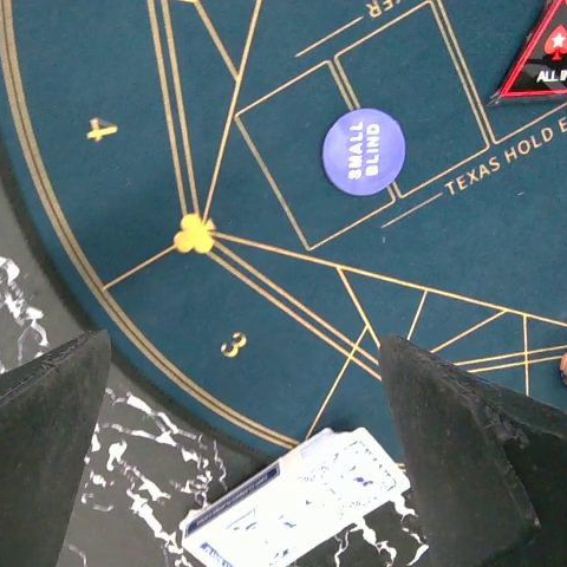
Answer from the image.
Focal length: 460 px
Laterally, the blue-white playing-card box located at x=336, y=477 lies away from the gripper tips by 5.8 cm to the right.
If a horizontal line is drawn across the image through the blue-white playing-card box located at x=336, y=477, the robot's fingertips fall above it.
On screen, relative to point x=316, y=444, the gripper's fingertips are higher.
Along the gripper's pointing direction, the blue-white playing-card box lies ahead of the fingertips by 1.6 cm.
